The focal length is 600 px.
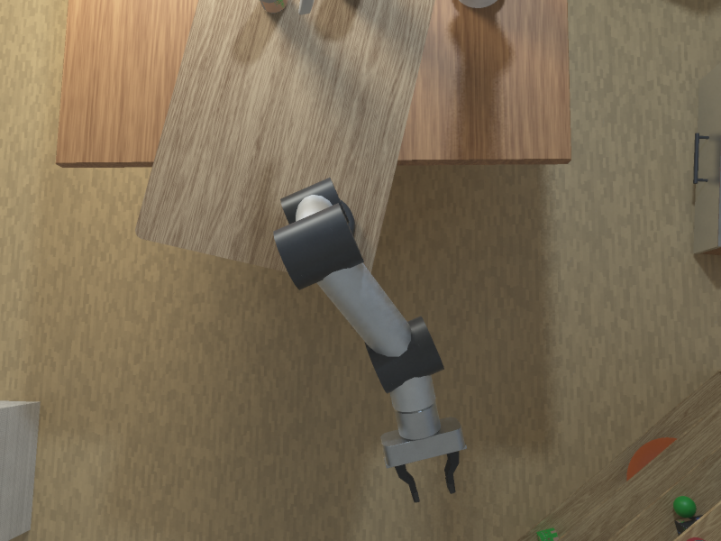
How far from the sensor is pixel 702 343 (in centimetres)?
163.2

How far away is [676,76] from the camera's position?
172.4 centimetres

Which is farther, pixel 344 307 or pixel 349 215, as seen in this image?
pixel 349 215

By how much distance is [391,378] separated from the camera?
0.777m

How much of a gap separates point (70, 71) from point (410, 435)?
938 mm

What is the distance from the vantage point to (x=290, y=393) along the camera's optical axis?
5.600 ft

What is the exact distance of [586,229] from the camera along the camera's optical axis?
5.557 ft

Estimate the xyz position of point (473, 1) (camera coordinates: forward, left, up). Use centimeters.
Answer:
(107.5, -20.4, 48.5)

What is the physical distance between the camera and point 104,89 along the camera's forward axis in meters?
1.140

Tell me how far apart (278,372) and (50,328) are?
710 millimetres

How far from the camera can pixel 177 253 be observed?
1783 millimetres

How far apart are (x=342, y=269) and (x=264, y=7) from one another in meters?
0.661

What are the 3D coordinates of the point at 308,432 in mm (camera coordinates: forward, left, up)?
(1690, 147, -458)

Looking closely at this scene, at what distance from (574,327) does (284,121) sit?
102.4cm

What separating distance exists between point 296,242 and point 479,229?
112.1 centimetres

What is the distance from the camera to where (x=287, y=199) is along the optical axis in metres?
0.913

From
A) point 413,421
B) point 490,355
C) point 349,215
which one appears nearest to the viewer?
point 413,421

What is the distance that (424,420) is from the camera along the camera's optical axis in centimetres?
79.6

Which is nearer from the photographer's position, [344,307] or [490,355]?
[344,307]

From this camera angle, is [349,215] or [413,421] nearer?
[413,421]

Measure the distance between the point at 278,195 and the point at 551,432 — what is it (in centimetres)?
104.4

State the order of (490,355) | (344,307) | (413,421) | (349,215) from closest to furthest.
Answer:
(344,307), (413,421), (349,215), (490,355)

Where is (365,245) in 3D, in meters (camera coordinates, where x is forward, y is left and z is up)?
(1.063, -0.009, 0.044)
